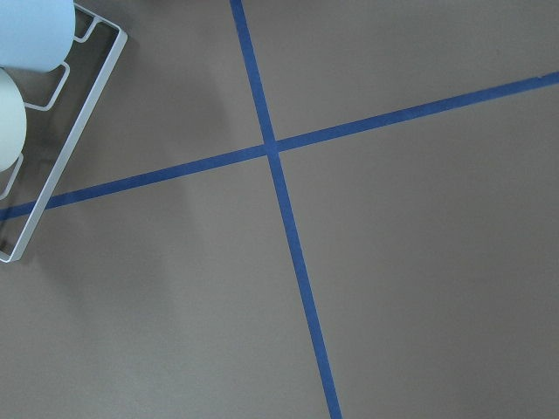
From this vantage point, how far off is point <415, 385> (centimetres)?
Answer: I'd say 36.6 centimetres.
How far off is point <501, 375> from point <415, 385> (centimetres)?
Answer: The distance is about 7.7 centimetres.
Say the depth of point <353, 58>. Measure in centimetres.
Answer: 36.0 centimetres from the camera.
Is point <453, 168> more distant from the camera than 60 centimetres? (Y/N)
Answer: N.
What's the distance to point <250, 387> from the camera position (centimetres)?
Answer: Approximately 37.4 centimetres.
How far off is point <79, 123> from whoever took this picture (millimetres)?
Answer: Depth: 370 millimetres.
